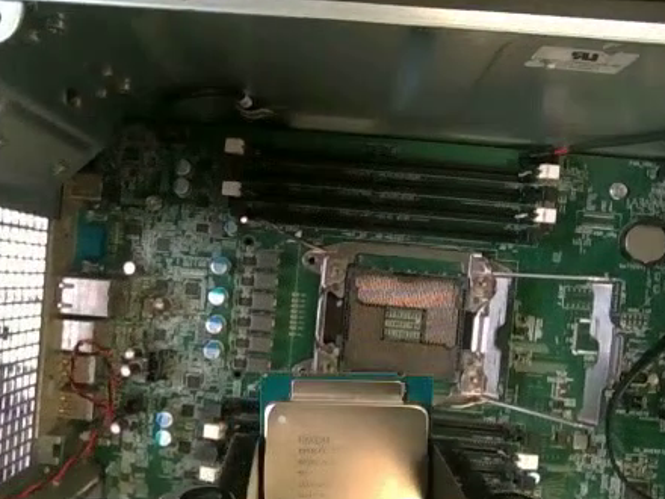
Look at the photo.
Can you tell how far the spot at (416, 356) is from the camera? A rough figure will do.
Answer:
about 29 cm
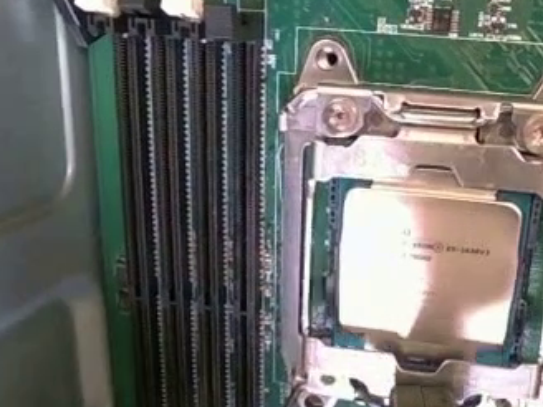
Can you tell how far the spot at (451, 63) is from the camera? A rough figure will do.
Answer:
about 15 cm
